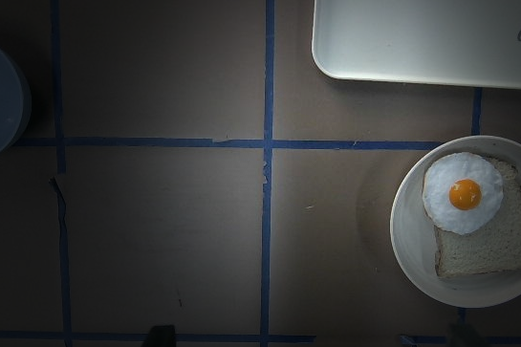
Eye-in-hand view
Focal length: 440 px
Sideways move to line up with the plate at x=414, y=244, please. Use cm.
Right by 15.1cm.
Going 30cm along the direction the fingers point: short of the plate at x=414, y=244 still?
Yes.
